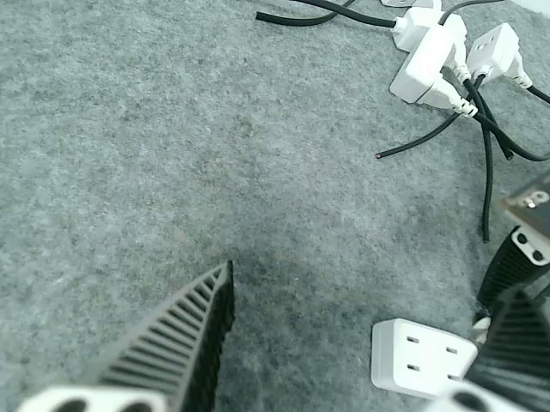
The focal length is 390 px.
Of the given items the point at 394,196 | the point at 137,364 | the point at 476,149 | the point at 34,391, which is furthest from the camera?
the point at 476,149

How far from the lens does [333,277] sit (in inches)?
7.75

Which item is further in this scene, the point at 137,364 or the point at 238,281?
the point at 238,281

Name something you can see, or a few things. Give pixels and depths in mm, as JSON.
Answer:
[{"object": "white outlet block", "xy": [421, 356], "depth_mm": 173}]

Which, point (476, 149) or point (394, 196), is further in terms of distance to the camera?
point (476, 149)

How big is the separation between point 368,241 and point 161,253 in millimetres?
111

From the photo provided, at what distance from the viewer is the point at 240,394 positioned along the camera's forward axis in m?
0.158

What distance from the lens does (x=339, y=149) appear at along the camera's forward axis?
9.34 inches

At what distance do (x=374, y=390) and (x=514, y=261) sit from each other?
0.099 meters

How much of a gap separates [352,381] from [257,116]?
5.85 inches

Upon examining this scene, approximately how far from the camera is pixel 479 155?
284mm

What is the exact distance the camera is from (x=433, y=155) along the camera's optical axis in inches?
10.49

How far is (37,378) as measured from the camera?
136 mm

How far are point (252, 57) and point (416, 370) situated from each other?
0.650ft

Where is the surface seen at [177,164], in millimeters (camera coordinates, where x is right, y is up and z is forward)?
(-48, 21, 193)

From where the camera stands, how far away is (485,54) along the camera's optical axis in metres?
0.302

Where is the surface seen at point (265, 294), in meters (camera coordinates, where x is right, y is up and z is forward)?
(-0.003, -0.041, 0.180)

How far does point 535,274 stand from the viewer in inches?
7.73
